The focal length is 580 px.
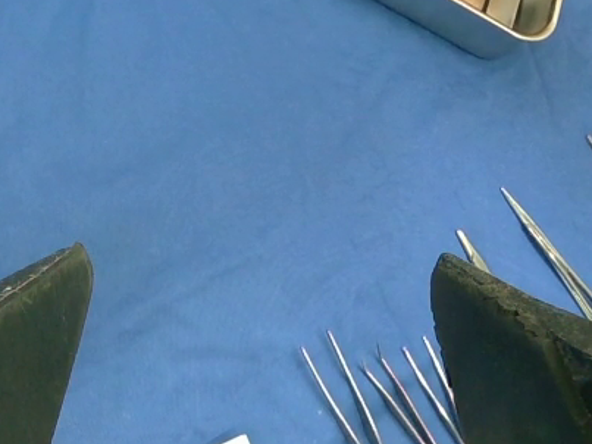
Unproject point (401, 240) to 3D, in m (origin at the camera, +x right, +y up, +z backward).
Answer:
(0.069, -0.012, -0.381)

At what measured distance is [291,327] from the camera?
34.4 centimetres

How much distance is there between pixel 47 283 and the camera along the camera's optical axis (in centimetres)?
12.0

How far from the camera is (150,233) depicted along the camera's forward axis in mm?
328

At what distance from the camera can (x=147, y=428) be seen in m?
0.307

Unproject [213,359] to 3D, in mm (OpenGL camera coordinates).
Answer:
(-46, -77, -326)

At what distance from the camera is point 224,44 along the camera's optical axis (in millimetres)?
368

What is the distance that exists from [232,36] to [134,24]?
0.208ft

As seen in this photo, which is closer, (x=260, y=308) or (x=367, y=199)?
(x=260, y=308)

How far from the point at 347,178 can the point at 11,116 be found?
0.678 ft

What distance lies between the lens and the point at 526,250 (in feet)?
1.350

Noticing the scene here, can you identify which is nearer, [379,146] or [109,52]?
[109,52]

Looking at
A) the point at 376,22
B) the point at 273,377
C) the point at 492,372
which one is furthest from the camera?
the point at 376,22

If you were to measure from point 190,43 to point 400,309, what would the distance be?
215 mm

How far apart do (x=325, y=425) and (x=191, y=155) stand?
0.177 meters

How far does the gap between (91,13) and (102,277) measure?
6.37 inches

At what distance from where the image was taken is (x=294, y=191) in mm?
363

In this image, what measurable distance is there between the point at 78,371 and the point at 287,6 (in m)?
0.266

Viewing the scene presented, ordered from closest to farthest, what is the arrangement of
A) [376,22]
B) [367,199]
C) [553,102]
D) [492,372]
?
1. [492,372]
2. [367,199]
3. [376,22]
4. [553,102]

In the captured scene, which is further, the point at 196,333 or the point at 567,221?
the point at 567,221

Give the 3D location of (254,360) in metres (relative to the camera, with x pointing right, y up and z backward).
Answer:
(-0.024, -0.079, -0.333)

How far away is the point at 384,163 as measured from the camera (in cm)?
38.8

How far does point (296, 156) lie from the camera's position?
1.208ft
